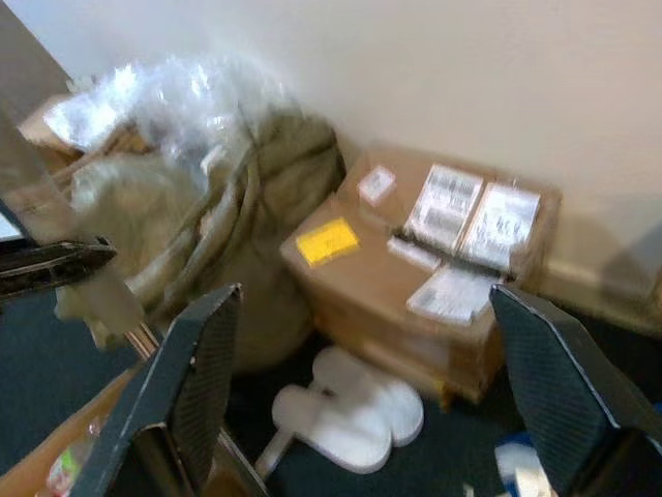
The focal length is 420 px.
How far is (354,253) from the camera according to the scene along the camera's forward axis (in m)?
0.746

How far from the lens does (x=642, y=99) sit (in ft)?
1.629

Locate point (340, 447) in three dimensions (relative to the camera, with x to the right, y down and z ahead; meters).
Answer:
(0.022, 0.401, 0.836)

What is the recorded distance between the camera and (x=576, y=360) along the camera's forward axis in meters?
0.076

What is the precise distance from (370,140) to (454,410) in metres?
0.565

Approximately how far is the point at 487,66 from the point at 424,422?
63.9 cm

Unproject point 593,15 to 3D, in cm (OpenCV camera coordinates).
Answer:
(29.0, -25.4, 46.1)

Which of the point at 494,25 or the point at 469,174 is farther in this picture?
the point at 469,174

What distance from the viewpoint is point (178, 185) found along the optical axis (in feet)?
2.848

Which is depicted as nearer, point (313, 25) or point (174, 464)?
point (174, 464)

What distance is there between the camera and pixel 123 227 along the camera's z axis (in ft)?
2.623

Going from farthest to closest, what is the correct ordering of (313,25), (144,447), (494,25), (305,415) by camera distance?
(305,415) > (313,25) > (494,25) > (144,447)

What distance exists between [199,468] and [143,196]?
0.833m

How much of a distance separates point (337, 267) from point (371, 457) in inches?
14.99

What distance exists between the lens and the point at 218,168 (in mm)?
777

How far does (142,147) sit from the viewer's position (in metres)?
1.074

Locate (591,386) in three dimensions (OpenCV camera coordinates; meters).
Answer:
(0.045, 0.024, 0.071)

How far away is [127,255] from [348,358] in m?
0.510

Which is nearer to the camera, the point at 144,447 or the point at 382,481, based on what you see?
the point at 144,447

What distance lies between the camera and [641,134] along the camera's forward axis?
20.79 inches

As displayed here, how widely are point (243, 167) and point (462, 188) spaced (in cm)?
39.7

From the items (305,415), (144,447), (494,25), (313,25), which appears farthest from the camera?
(305,415)

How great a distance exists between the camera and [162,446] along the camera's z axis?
66 millimetres
